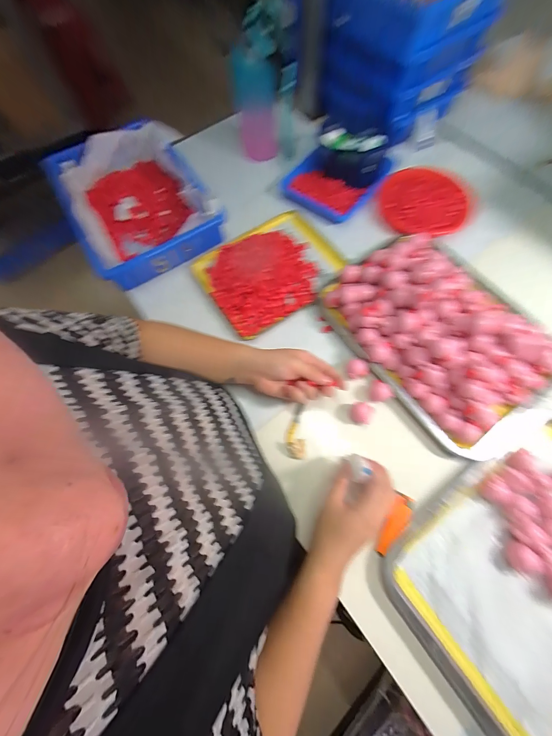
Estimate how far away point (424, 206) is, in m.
0.52
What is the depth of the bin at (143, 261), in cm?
53.8
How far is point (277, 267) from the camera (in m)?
0.49
